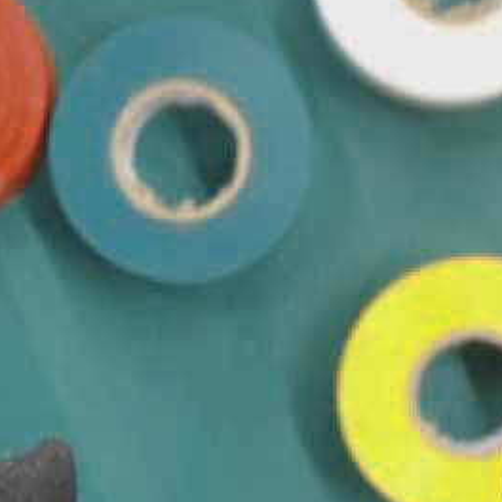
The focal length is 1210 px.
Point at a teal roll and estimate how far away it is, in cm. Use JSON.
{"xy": [156, 65], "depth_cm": 32.4}
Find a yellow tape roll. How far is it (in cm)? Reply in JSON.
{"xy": [461, 299], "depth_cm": 33.0}
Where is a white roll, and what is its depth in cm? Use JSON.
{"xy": [464, 56], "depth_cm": 32.3}
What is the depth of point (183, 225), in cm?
32.8
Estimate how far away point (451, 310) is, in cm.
33.1
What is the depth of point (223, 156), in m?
0.343
